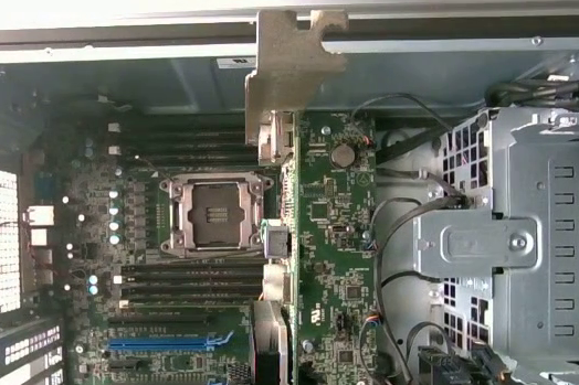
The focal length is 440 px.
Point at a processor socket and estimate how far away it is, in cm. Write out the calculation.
Position in the image: (216, 207)
Edges: (170, 215), (262, 215)
Apparent size = 262 - 170 = 92 px
Physical size ~ 8.2 cm
Depth = focal length * physical size / apparent size = 440 * 8.2 / 92 = 39.2 cm
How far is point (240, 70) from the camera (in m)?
0.293
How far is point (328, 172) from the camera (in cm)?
39.1
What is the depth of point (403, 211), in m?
0.399
